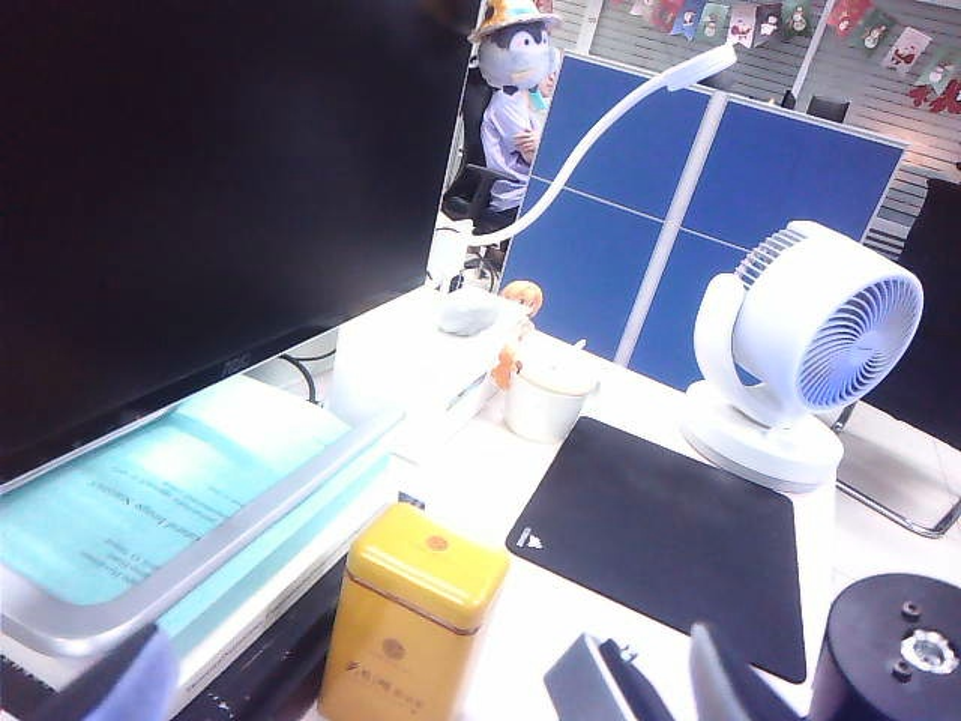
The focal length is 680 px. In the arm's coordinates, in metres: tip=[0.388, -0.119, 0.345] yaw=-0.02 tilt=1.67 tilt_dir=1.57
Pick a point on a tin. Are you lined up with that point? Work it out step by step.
Tin: at (413, 607)
Where the gripper would land if lowered straight down: below the picture
Error right in the picture ≈ -0.004 m
Error up in the picture ≈ 0.217 m
Picture right, in the arm's axes = (cos(yaw), sin(yaw)) = (cos(-0.02), sin(-0.02)) = (1.000, -0.020)
Picture up, in the arm's axes = (-sin(yaw), cos(yaw)) = (0.020, 1.000)
Move = error right × picture right + error up × picture up = -0.004 × (1.000, -0.020) + 0.217 × (0.020, 1.000) = (0.000, 0.217) m
New position = tip + move = (0.388, -0.119) + (0.000, 0.217) = (0.388, 0.098) m
Length of the move = √(0.000² + 0.217²) = 0.217 m
Lined up (within 0.02 m)? 0.217 ≥ 0.02, so no
